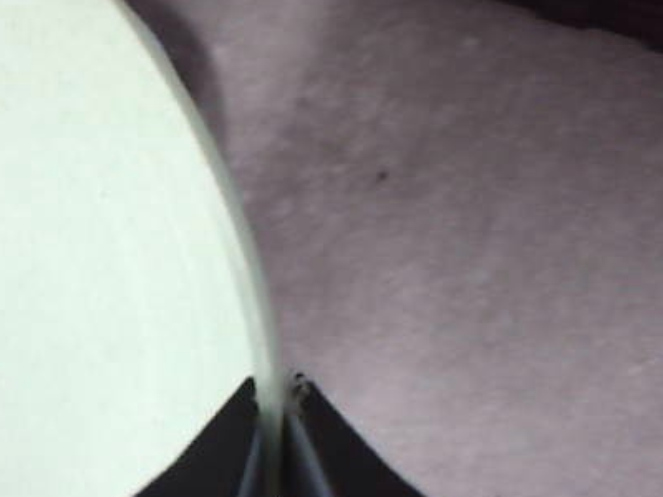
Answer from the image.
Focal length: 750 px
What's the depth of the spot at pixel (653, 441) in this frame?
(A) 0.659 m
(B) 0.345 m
B
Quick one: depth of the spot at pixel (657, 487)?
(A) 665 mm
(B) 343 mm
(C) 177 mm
B
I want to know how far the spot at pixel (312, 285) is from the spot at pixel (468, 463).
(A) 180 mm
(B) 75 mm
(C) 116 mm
C
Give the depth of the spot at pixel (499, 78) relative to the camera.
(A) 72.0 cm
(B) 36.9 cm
B
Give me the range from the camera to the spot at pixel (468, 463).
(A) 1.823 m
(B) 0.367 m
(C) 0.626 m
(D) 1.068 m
B
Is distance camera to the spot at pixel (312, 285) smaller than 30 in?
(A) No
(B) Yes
B
